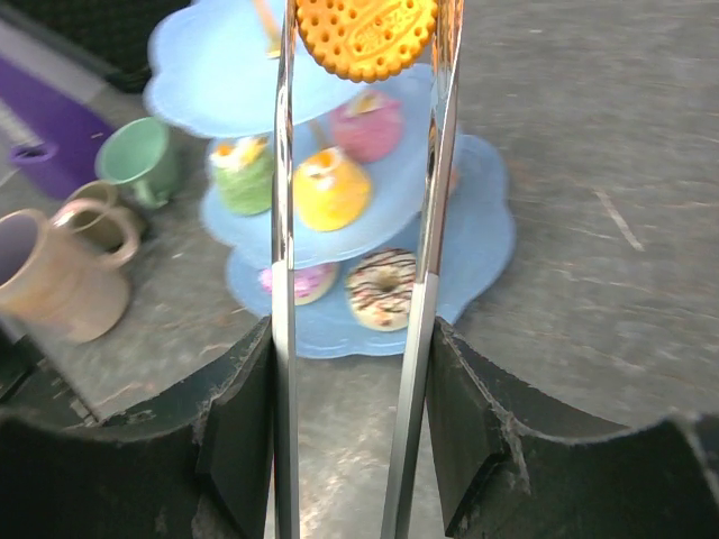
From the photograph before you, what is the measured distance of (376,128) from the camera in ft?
1.113

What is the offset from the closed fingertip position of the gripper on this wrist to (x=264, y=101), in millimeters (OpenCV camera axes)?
(-50, -109, 115)

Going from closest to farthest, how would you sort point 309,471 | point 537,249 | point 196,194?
point 309,471
point 537,249
point 196,194

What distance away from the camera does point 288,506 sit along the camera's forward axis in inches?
4.81

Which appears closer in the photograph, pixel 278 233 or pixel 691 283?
pixel 278 233

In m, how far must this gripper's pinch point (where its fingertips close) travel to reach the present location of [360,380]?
0.248

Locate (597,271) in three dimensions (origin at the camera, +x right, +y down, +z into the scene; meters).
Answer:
(0.184, 0.001, 0.375)

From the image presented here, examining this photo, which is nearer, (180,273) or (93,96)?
(180,273)

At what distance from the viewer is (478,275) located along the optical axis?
38.5 cm

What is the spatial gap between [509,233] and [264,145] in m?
0.201

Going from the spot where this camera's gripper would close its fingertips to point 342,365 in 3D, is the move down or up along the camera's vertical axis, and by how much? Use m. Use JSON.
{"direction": "down", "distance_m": 0.061}

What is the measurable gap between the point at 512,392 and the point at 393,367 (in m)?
0.301

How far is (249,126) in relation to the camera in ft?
0.835

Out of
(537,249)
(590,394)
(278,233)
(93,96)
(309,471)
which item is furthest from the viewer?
(93,96)

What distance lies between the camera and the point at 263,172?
35.1 centimetres

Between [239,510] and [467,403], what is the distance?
4.6cm

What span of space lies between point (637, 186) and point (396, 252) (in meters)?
0.207

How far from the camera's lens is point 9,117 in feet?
1.752

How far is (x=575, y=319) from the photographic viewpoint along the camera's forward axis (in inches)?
14.21

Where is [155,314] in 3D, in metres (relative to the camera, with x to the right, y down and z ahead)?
(-0.203, 0.045, 0.482)

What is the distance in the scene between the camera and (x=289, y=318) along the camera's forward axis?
0.416ft

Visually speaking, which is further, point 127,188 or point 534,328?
point 127,188

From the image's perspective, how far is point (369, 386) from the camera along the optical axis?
15.04 inches

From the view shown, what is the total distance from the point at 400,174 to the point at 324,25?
0.642 ft

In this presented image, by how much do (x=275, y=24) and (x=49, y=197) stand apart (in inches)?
19.45

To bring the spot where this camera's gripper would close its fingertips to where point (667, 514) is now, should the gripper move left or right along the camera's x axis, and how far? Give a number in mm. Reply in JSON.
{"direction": "right", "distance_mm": 26}

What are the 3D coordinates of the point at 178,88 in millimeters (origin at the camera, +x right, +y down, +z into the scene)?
(-107, -107, 287)
